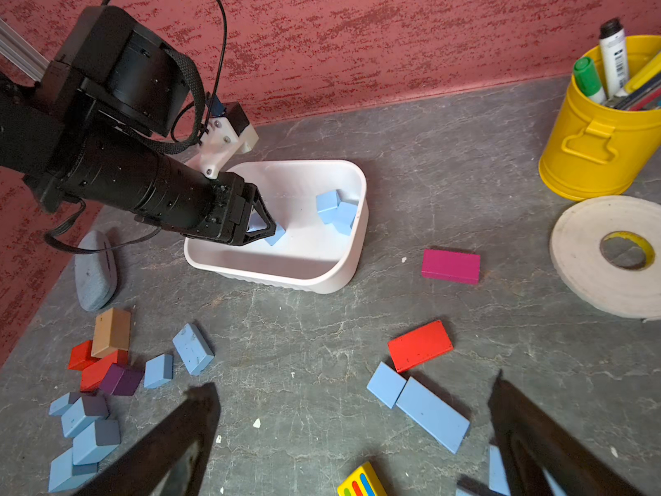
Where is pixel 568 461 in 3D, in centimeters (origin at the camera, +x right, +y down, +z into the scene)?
(5.4, 4.5, 6.0)

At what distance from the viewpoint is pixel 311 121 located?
0.531 meters

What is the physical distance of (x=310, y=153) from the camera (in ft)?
1.611

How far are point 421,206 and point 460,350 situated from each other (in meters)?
0.175

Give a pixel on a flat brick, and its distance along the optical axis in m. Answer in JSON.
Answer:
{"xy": [431, 414], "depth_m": 0.250}

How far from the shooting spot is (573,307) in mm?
256

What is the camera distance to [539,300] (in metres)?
0.269

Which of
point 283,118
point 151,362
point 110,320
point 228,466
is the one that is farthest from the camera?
point 283,118

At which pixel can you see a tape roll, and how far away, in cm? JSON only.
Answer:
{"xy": [633, 257], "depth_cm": 25.4}

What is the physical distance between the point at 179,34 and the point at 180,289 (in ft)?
1.290

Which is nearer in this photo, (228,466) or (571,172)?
(571,172)

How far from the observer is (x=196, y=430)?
0.087 metres

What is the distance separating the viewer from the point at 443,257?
1.015 ft

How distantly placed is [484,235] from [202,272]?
0.406m

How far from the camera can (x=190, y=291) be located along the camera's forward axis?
0.442 metres

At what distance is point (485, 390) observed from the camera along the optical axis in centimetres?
25.4

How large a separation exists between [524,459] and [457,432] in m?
0.190

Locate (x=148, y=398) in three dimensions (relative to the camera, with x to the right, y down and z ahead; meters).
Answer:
(-0.234, 0.181, 0.382)

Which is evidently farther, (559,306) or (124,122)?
(559,306)
